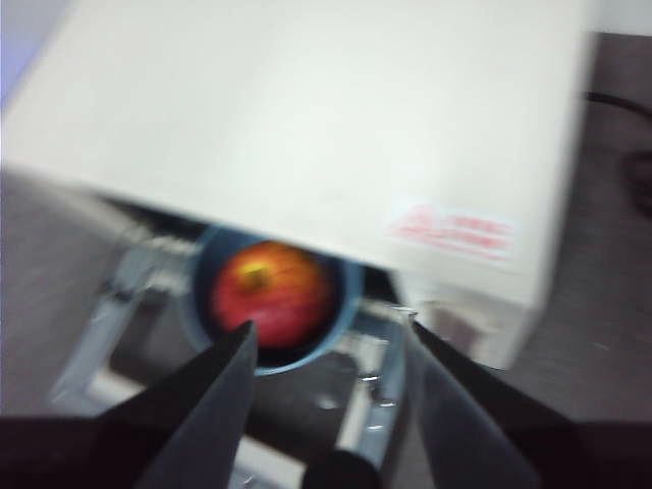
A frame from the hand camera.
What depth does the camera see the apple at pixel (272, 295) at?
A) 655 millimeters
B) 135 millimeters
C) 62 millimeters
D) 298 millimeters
D
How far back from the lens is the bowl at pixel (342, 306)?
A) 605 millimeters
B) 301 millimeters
B
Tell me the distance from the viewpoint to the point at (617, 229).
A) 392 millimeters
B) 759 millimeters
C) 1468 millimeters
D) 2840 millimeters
A
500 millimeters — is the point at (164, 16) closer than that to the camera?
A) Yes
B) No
A
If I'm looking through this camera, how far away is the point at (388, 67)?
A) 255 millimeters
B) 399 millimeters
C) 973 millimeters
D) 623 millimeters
A
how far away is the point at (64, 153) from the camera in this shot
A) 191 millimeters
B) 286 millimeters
B
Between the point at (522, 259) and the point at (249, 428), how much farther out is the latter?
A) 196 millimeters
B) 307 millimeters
A
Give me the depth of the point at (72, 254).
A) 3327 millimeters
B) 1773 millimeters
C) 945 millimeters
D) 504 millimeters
D
